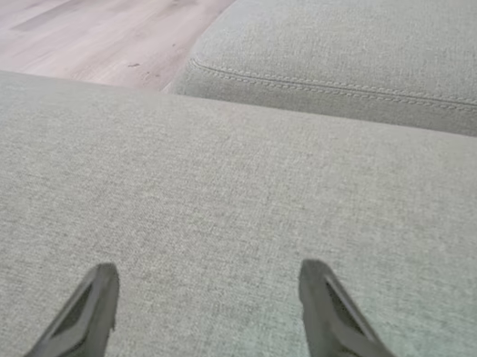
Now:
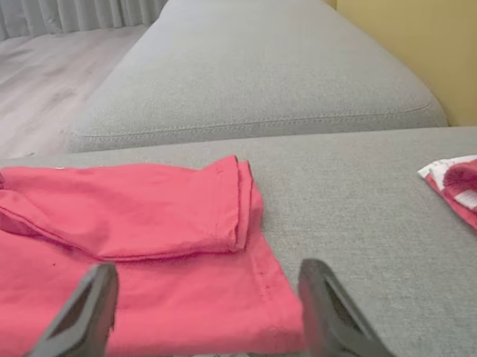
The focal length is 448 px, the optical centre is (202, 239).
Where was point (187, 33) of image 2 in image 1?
out of view
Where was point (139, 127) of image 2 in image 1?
[291, 72]
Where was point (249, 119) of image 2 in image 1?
[466, 97]
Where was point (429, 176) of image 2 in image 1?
out of view
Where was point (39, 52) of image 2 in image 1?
out of view
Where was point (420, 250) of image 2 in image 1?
out of view
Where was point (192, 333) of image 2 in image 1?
out of view
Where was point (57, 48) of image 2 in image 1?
out of view
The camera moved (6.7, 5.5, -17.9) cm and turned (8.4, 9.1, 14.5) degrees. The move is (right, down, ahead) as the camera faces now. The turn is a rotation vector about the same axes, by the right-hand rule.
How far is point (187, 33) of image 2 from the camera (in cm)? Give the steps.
Match in image 1: out of view, so can't triangulate
Depth ≈ 95.6 cm
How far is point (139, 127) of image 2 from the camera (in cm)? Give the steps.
Match in image 1: (291, 72)
Lens distortion: small
Without the rotation = (291, 72) rotated by (-8.4, -9.1, -14.5) degrees = (183, 137)
Shift in x = 183 − 139 = 44 px
Pixels from centre = 183 − 202 = -19 px
Depth = (focal length × move right − pixels from centre × move ahead) / shift = (448 × 6.7 − (-19) × (-17.9)) / 44 = (3001.6 − 340.1) / 44 = 2661.5 / 44 = 60.5 cm
